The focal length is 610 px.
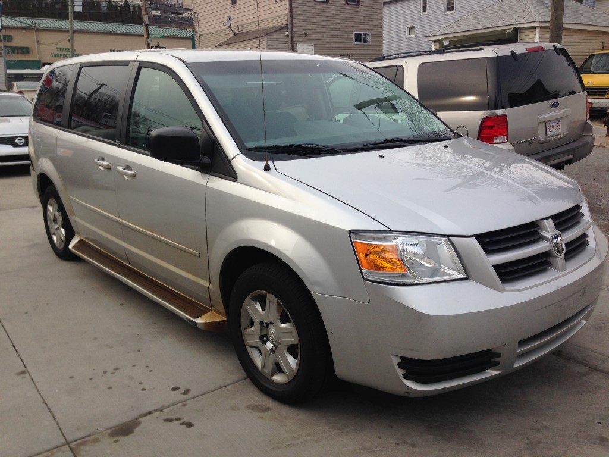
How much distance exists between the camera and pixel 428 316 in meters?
2.54

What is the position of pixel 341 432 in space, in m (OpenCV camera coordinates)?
(0.18, 0.99, 2.95)

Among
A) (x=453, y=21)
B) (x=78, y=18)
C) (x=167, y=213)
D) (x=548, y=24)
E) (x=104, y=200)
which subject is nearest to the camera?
(x=167, y=213)

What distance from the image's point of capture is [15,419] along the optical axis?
315 centimetres

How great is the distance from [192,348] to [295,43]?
25712 millimetres

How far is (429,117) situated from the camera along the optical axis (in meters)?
4.40

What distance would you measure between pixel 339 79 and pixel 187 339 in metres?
2.09

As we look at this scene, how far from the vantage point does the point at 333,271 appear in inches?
108

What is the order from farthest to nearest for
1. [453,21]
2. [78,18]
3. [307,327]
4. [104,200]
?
[78,18]
[453,21]
[104,200]
[307,327]

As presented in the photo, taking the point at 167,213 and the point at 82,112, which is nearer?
the point at 167,213

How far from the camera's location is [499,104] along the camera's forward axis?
20.6 feet

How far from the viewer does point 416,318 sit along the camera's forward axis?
255 centimetres

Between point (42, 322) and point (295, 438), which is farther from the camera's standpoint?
point (42, 322)

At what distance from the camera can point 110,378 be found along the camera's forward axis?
3.56 metres

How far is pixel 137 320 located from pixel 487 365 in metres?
2.65

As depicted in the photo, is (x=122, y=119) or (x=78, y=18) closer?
(x=122, y=119)

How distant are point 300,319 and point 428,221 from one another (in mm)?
750

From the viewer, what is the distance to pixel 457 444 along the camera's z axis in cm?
283

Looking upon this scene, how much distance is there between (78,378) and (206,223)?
3.93 feet

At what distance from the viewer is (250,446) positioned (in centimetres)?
287

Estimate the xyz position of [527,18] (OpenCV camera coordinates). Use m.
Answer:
(8.97, -8.45, 24.55)

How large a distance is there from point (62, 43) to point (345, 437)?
50.0 meters

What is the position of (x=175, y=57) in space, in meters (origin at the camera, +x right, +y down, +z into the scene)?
(-0.83, -1.10, 3.91)
